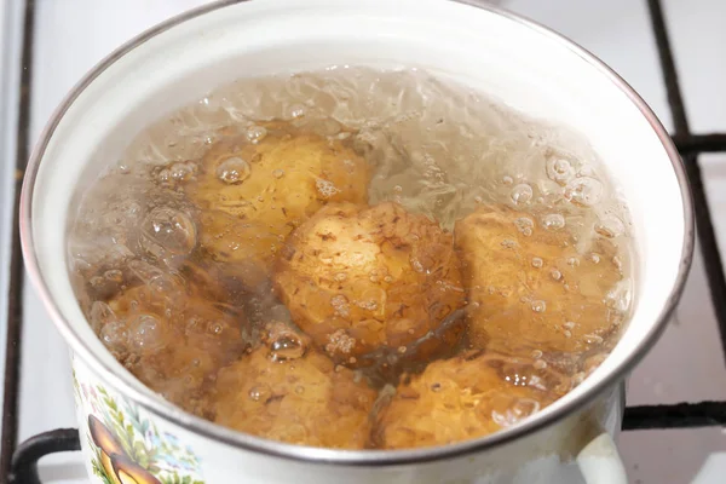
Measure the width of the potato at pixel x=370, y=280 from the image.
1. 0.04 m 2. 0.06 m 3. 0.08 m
2.
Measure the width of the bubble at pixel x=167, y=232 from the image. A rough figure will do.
0.02 m
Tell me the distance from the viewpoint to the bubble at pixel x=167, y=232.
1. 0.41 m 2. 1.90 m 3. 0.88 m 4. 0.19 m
1.
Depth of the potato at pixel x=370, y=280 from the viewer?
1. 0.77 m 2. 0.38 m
2.
